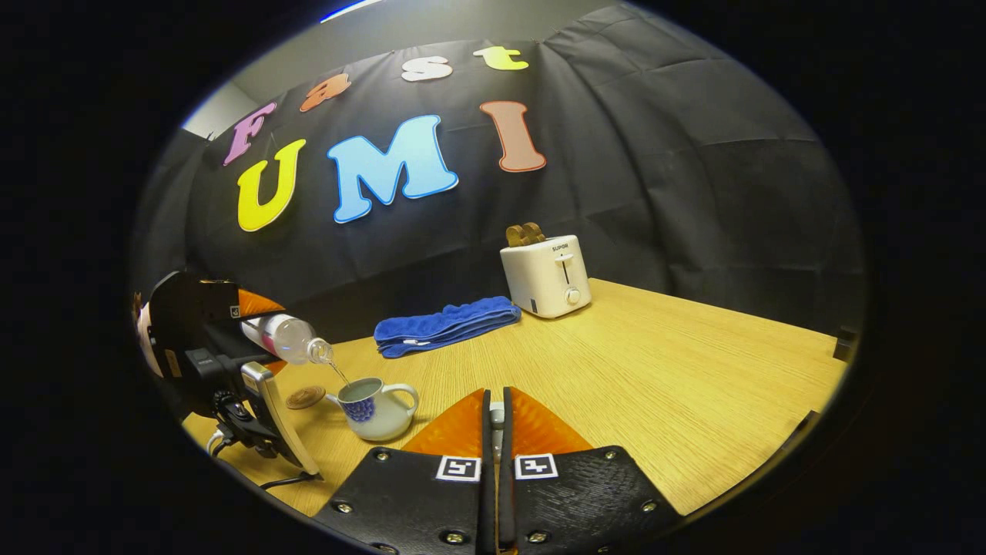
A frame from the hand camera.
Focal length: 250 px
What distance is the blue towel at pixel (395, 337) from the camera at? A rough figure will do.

Depth: 50 cm.

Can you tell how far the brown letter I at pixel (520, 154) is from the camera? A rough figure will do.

About 68 cm.

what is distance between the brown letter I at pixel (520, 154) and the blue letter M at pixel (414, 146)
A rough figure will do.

Around 33 cm, point to point.

